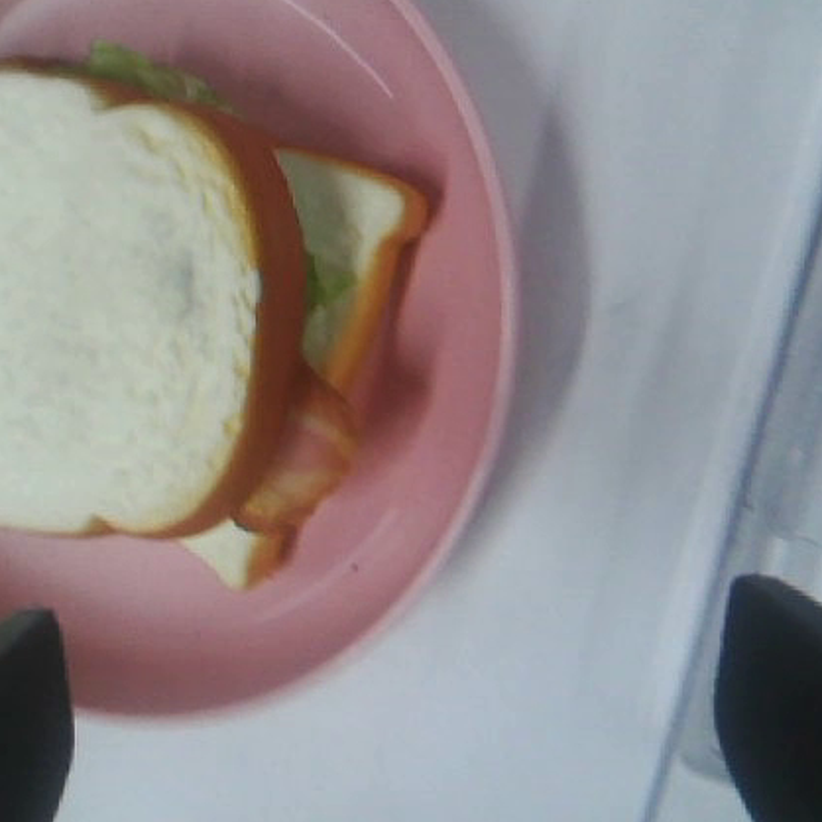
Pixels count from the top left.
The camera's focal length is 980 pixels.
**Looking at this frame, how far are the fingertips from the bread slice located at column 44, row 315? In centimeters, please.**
12.5cm

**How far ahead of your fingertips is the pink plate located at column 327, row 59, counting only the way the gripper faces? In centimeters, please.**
14.4cm

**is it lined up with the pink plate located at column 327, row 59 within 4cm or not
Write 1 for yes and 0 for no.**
0

